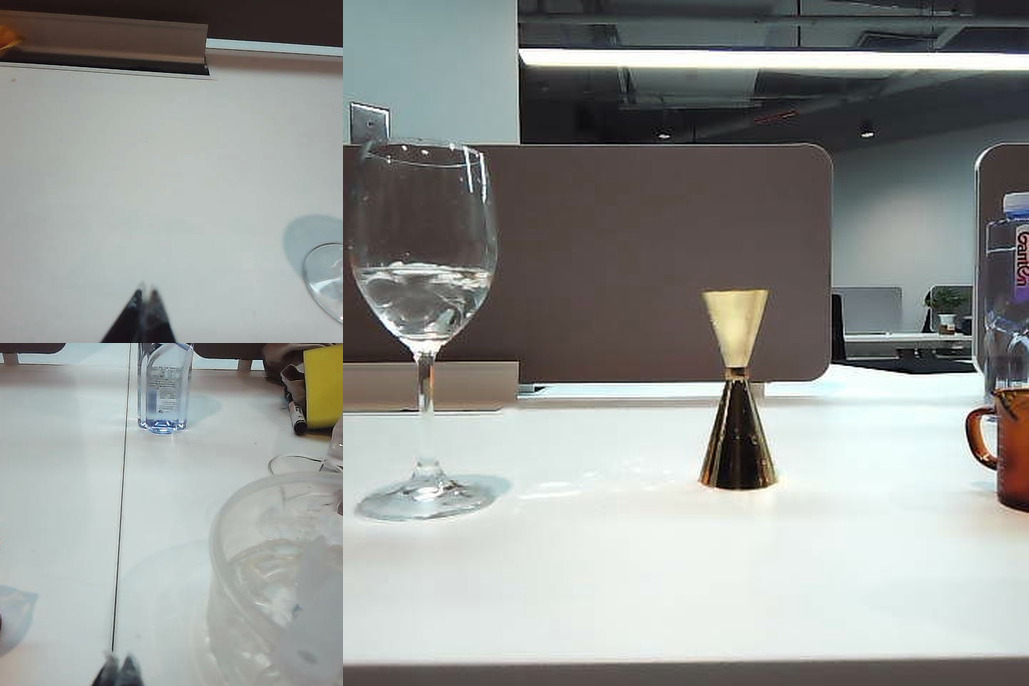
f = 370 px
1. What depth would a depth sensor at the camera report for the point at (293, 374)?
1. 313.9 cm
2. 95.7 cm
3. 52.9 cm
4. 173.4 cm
3
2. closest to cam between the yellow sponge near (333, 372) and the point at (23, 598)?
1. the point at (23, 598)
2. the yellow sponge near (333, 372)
1
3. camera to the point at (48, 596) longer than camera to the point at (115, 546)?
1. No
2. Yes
1
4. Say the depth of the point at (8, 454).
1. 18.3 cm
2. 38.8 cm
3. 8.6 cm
2
